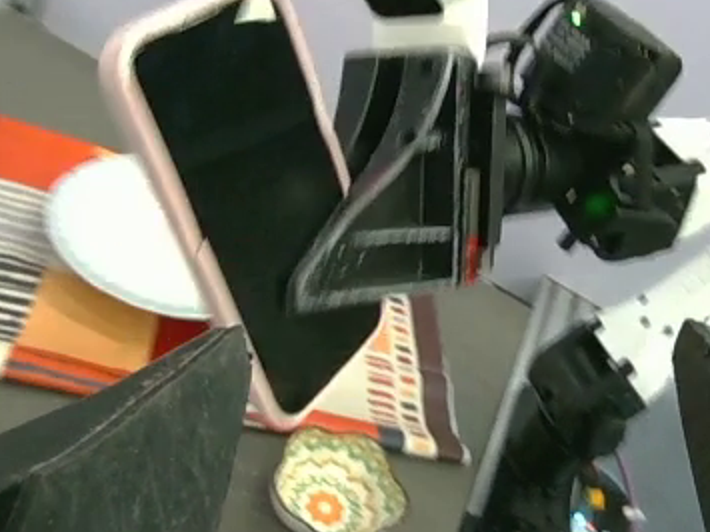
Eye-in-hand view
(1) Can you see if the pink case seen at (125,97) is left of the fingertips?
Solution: yes
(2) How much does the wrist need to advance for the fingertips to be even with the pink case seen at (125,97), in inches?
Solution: about 3.7 in
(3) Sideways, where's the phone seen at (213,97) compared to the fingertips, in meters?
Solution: 0.078 m to the left
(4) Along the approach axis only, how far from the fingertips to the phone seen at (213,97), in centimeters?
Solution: about 11.3 cm
